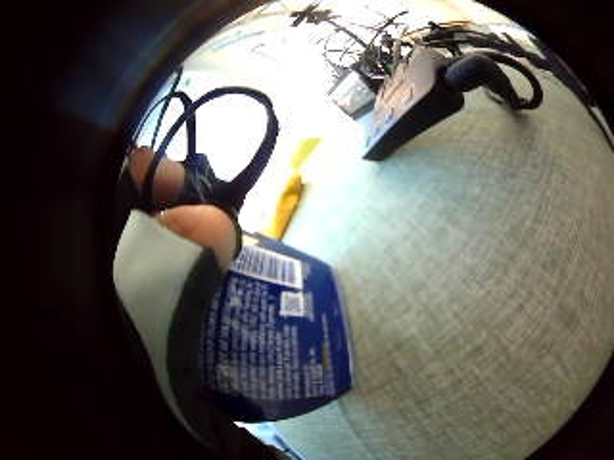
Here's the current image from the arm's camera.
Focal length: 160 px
The distance separating the surface at (x=334, y=278) and the surface at (x=338, y=347) is roughly 4.3 cm.
The scene depth at the surface at (x=338, y=347) is 5.9 cm.
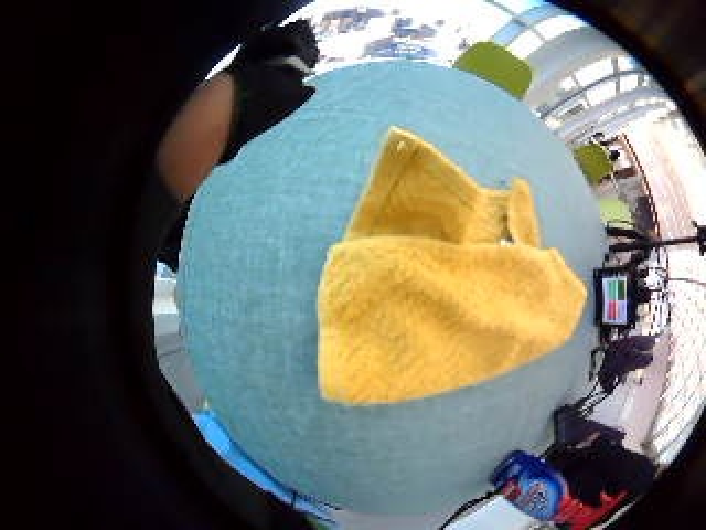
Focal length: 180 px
The distance separating the surface at (x=568, y=206) and the surface at (x=523, y=347) is roughly 25.7 cm.
The scene depth at the surface at (x=484, y=396) is 14.6 cm.
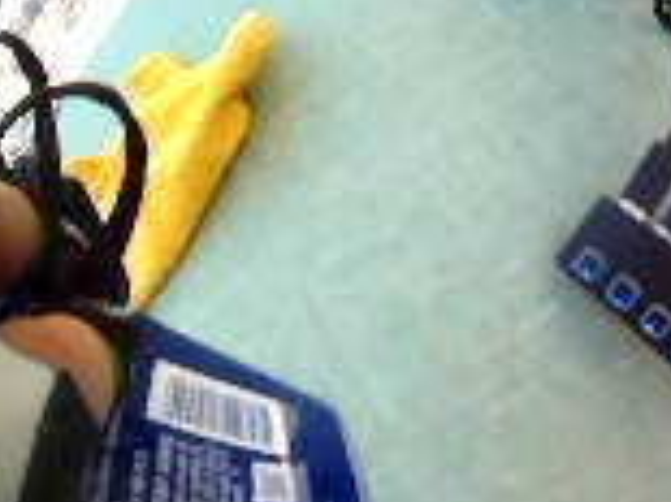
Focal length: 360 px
The distance separating the surface at (x=218, y=300) and the surface at (x=456, y=123) is roughly 17.4 cm.
The scene depth at the surface at (x=218, y=300) is 22.1 cm.
